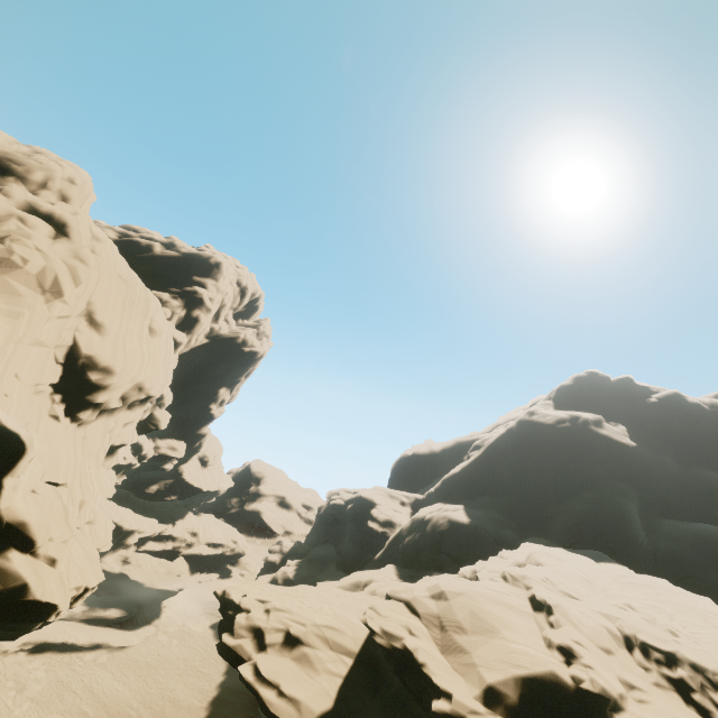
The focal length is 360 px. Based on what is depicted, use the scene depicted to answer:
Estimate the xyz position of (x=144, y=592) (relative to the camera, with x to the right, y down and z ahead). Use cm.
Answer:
(-2414, 2629, 4034)

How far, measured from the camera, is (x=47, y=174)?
1115 inches

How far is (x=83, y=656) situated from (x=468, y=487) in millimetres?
44503

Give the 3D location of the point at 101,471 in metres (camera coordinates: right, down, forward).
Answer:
(-17.22, 7.54, 24.02)

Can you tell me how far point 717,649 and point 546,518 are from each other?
25779mm

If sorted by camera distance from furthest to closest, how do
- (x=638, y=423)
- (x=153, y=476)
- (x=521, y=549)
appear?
(x=153, y=476) → (x=638, y=423) → (x=521, y=549)

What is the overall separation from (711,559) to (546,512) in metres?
14.1

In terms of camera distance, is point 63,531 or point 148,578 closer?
point 63,531

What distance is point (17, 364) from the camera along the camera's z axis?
16.5 metres

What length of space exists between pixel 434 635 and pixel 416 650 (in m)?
1.42

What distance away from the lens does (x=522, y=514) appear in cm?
4278

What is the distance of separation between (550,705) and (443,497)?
3938 cm

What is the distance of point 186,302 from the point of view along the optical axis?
42.7m

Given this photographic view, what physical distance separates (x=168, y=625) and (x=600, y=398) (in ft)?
221

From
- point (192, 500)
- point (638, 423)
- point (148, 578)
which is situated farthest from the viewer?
point (192, 500)

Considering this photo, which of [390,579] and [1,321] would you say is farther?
[390,579]

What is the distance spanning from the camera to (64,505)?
529 inches

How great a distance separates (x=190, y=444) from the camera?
58688 mm

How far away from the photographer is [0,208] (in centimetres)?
2095

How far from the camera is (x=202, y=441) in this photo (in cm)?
6088

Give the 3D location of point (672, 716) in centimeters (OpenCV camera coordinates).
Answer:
(1088, 1240, 1246)

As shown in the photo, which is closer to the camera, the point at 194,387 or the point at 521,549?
the point at 521,549

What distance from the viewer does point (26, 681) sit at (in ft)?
94.4
